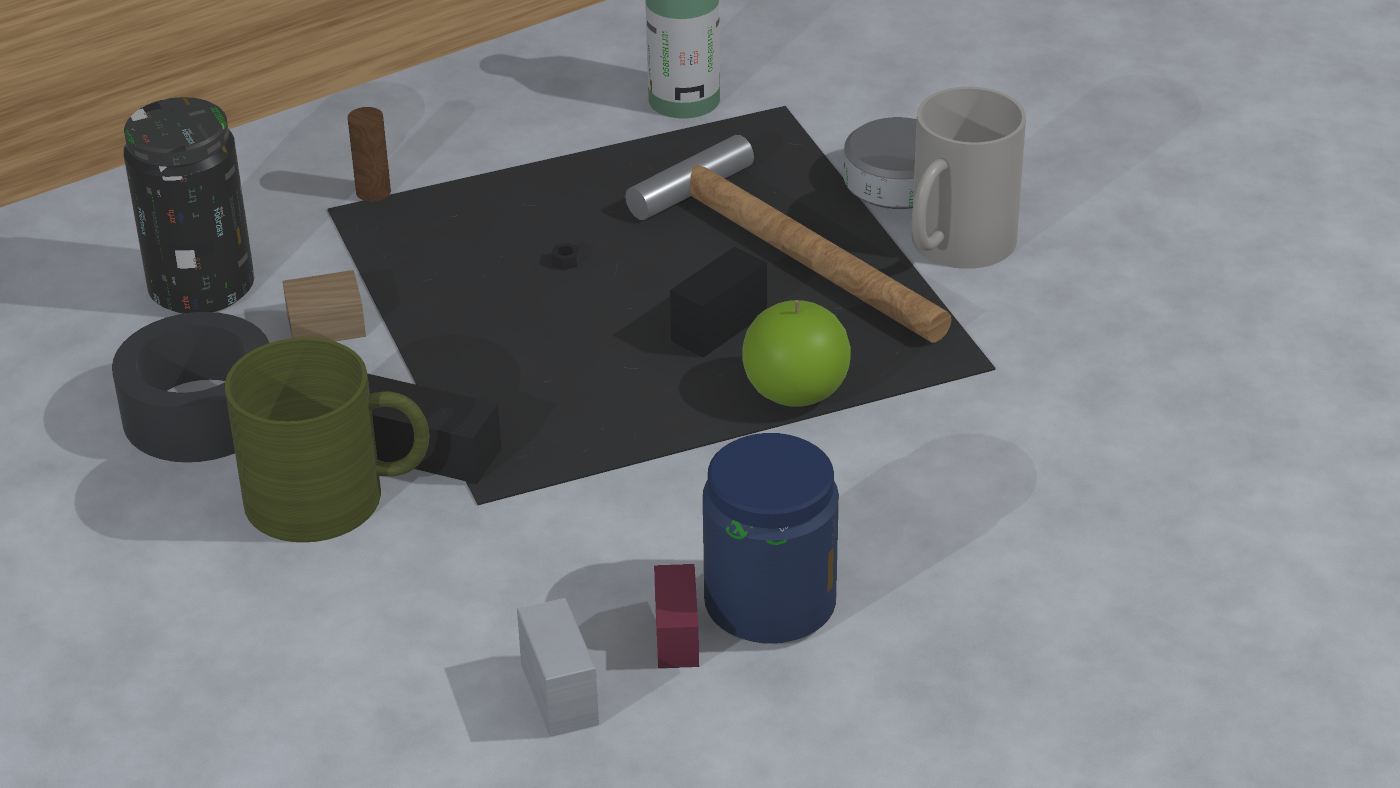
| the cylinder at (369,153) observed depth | 7ft |
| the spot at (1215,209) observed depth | 7ft |
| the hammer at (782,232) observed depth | 6ft |
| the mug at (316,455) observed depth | 6ft |
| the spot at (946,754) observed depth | 5ft |
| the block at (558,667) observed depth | 5ft |
